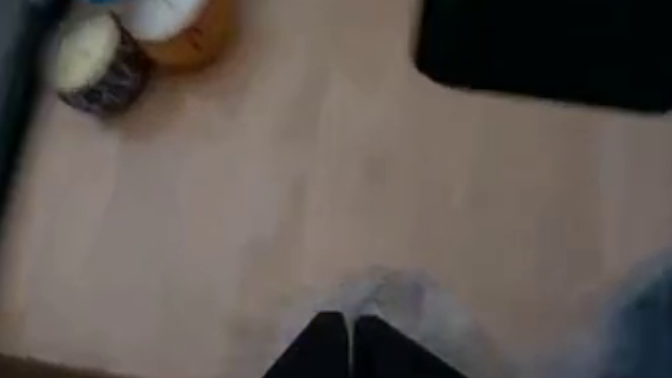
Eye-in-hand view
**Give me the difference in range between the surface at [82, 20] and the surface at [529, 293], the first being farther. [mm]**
119 millimetres

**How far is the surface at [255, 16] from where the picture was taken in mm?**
377 millimetres

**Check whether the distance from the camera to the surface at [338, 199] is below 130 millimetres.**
No

